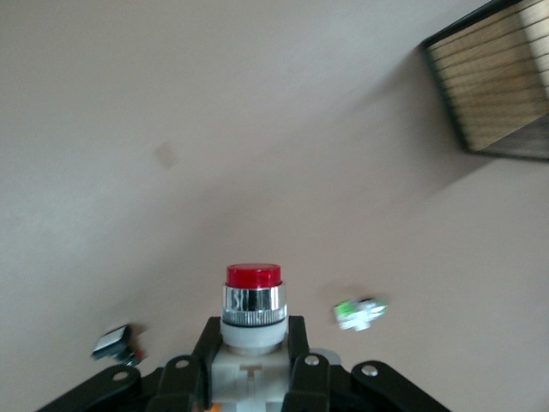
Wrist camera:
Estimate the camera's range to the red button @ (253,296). 13.2 cm
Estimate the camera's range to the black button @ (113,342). 45.9 cm
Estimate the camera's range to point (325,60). 40.9 cm
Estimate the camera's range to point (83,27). 38.4 cm
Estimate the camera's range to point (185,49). 39.7 cm
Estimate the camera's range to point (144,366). 50.4 cm
